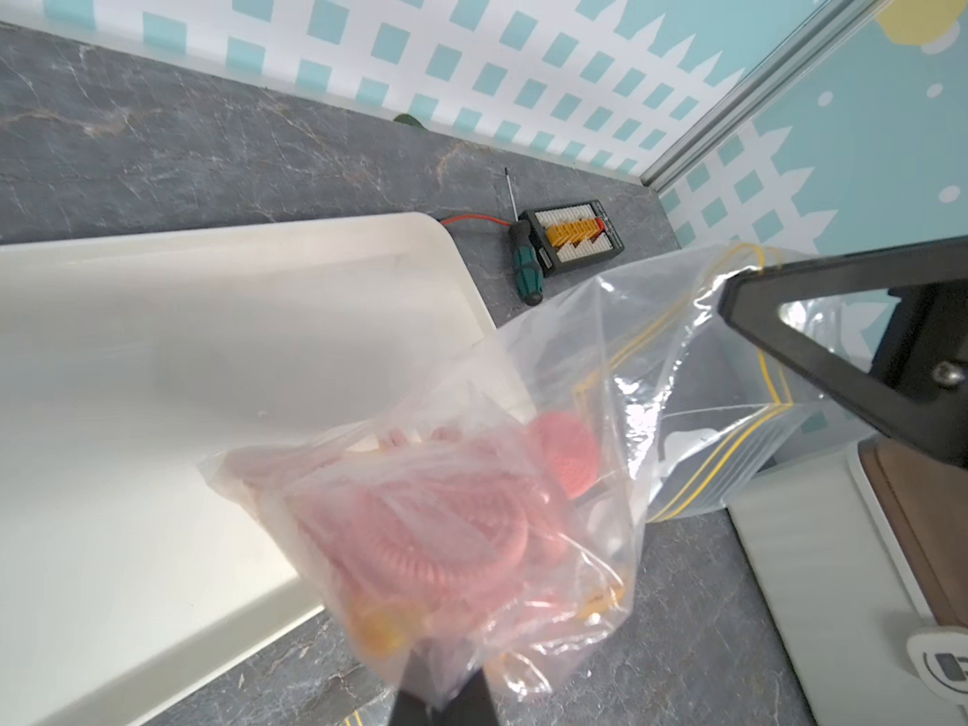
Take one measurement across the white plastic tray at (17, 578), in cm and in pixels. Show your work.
Real size ~ 23.1 cm
Edges: (103, 238), (142, 720)
Apparent size = sqrt((142 - 103)**2 + (720 - 238)**2) = 484 px
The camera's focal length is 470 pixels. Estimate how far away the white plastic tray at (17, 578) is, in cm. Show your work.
Depth = focal length * real size / apparent size = 470 * 23.1 / 484 = 22.4 cm
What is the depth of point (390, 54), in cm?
44.2
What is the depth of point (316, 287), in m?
0.341
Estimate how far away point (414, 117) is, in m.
0.500
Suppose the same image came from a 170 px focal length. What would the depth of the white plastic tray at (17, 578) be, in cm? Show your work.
Depth = focal length * real size / apparent size = 170 * 23.1 / 484 = 8.1 cm
